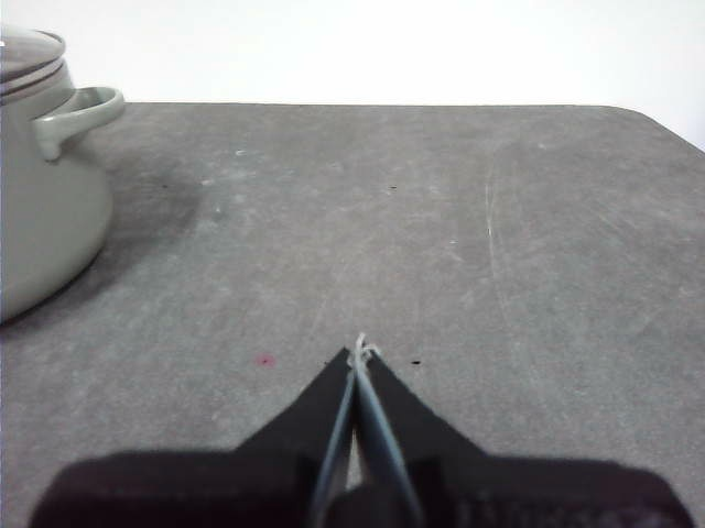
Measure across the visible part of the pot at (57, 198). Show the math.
Real size ≈ 16.6 cm
Edges: (62, 41), (62, 285)
Size in pixels = 285 - 41 = 244 px
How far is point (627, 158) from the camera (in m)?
0.562
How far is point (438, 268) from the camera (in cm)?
37.4
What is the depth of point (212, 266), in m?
0.371
